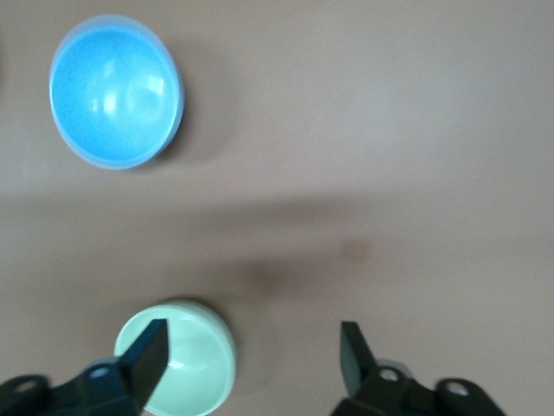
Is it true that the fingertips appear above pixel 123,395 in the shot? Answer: yes
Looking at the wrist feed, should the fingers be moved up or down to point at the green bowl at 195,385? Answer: down
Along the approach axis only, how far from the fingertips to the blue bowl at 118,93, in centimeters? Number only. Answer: 20.7
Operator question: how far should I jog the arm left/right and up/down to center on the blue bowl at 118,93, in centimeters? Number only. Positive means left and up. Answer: +15.7, +15.9
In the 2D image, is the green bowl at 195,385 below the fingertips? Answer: yes
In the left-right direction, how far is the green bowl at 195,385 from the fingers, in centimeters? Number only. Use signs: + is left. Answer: +8.2
